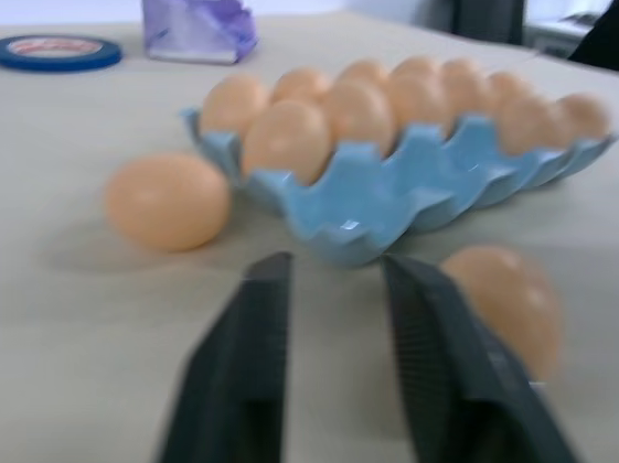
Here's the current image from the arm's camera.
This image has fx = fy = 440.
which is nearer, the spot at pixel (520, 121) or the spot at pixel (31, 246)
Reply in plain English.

The spot at pixel (31, 246) is closest.

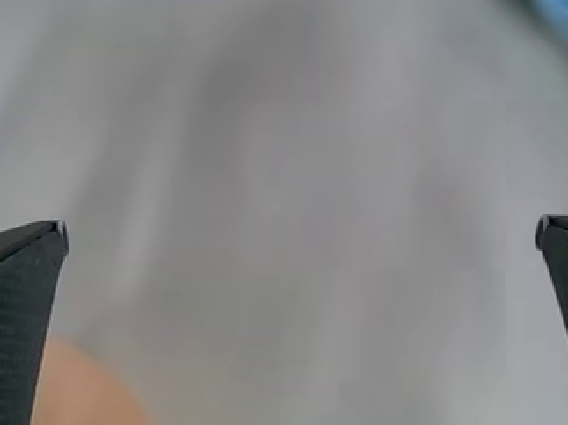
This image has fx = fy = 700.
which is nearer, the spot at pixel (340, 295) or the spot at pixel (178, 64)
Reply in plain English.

The spot at pixel (340, 295) is closest.

